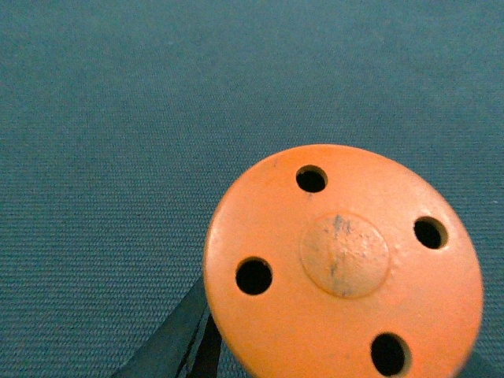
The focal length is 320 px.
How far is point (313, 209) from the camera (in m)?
0.07
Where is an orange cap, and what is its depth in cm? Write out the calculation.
Position in the image: (342, 272)
Edges: (204, 261), (477, 261)
Apparent span = 477 − 204 = 273 px
Real span ≈ 5.6 cm
Distance = focal length × real span ÷ apparent span = 320 × 5.6 ÷ 273 = 6.6 cm
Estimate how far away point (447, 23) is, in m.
0.30
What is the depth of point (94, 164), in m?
0.19
